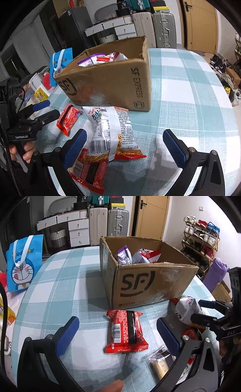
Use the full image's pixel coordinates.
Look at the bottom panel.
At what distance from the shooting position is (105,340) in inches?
7.34

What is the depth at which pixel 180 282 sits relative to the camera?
213 millimetres

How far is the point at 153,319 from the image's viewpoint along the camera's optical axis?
225mm

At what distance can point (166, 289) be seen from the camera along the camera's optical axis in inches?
8.50

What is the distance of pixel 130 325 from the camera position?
0.593 ft

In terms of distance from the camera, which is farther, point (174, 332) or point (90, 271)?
point (90, 271)

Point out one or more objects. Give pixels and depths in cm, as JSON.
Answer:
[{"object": "white noodle bag", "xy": [186, 309], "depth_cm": 17.3}, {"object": "cardboard box", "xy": [144, 285], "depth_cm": 18.4}, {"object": "red snack pack", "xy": [126, 331], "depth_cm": 17.4}, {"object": "checked tablecloth", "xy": [63, 280], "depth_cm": 31.3}]

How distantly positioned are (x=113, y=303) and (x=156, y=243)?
30.2 cm

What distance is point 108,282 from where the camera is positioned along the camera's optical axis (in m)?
0.213

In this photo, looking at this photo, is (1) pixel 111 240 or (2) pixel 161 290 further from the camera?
(1) pixel 111 240

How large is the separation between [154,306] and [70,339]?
9.29 inches

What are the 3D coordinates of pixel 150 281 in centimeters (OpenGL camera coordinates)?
(6.7, 1.9, -18.0)

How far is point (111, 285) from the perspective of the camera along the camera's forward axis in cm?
18.9

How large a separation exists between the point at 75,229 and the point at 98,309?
2.138m

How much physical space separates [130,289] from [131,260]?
0.424 feet

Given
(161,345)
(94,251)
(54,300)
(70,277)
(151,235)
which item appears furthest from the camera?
(151,235)

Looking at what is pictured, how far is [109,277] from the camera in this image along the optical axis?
0.196 m

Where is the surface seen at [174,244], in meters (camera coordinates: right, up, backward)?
(1.816, 1.476, -2.320)
